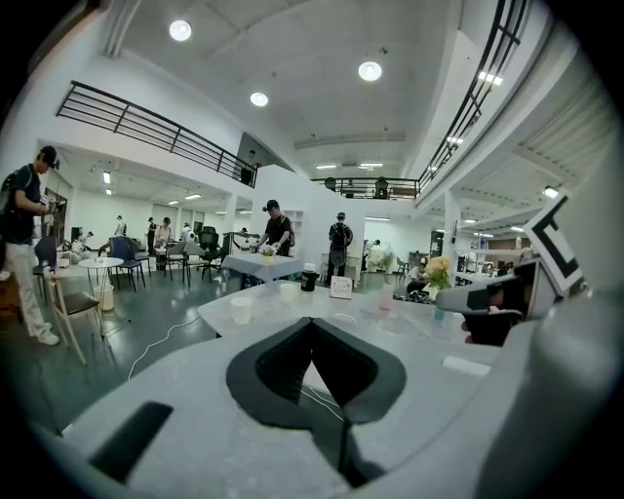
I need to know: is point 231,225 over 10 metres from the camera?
no

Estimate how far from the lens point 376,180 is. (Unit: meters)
~5.23 metres

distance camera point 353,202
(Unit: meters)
~4.02 metres

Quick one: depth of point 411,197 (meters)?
~4.79 metres

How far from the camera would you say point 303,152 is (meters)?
~6.78 metres

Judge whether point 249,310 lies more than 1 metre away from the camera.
no

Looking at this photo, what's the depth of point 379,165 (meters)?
~5.99 metres

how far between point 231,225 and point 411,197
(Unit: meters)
~6.48 metres

